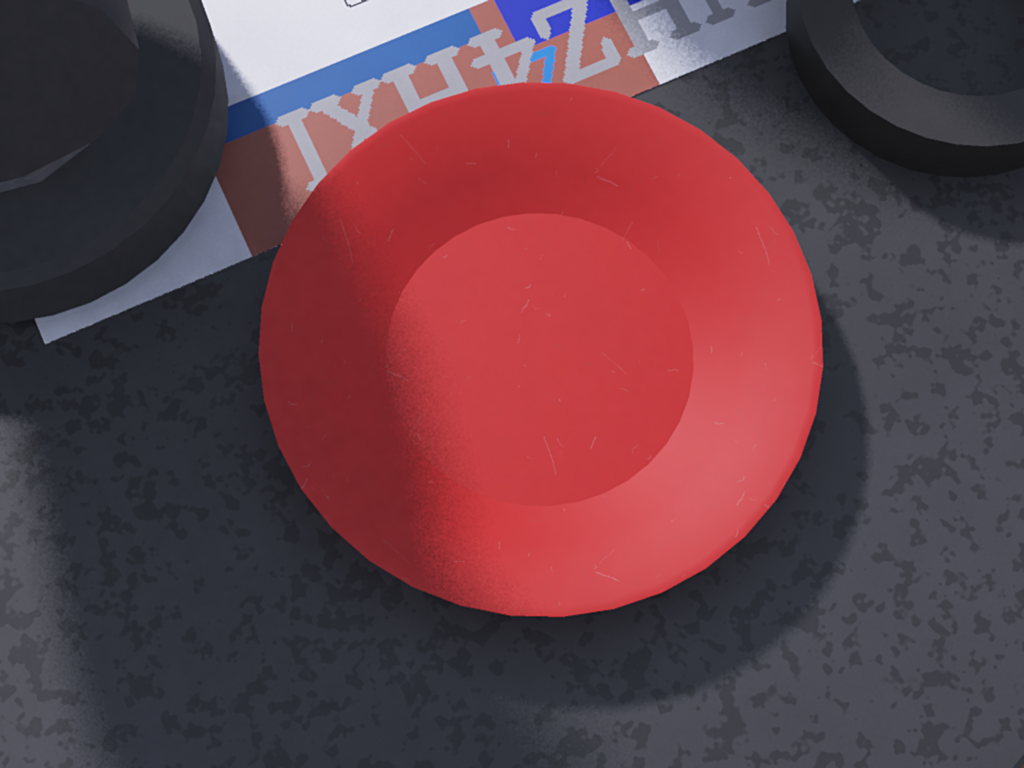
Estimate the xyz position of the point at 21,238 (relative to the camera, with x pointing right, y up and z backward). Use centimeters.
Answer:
(-14.6, 4.3, -52.7)

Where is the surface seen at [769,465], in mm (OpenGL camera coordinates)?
(76, -24, -525)

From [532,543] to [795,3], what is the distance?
19.6 centimetres

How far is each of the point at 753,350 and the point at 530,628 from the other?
0.109 meters

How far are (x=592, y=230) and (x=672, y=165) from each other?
0.107 ft

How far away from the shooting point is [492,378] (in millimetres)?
549

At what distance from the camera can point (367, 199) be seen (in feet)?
1.812

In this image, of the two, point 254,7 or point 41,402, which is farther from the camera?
point 254,7

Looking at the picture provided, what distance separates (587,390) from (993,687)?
150 millimetres

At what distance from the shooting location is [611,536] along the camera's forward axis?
52.7 centimetres

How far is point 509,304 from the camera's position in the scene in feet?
1.824

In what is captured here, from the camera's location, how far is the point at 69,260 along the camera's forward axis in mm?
527

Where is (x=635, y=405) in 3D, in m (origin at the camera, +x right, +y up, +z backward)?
(0.038, -0.007, -0.547)

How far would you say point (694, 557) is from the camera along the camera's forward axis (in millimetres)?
515

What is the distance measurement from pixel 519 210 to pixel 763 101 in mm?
90

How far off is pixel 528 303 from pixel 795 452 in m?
0.097

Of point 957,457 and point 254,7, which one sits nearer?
point 957,457

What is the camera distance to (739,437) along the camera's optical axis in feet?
1.753

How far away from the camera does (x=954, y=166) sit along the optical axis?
1.861 ft

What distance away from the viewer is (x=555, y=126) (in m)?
0.560
